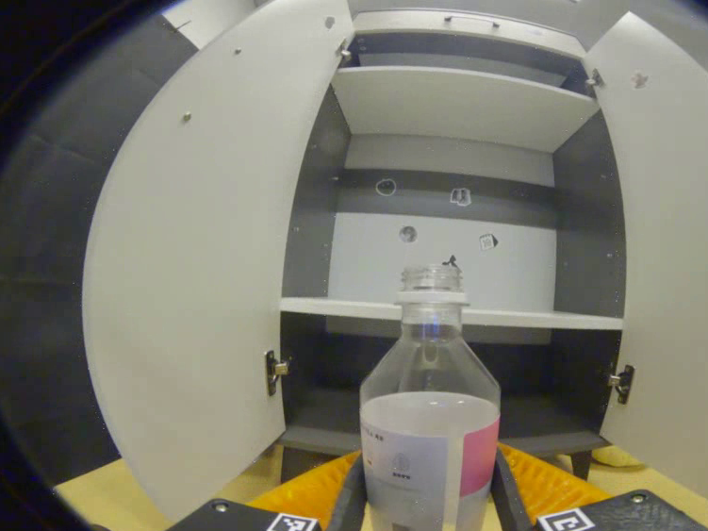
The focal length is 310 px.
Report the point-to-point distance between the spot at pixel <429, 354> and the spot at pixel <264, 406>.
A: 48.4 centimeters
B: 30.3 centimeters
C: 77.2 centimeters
B
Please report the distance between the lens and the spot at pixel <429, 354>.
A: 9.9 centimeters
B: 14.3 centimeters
A
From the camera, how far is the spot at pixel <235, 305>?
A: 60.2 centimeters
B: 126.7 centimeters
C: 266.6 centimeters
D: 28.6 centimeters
D
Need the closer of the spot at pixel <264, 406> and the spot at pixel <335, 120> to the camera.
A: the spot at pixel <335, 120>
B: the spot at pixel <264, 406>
B
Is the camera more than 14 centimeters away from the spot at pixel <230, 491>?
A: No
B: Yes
B
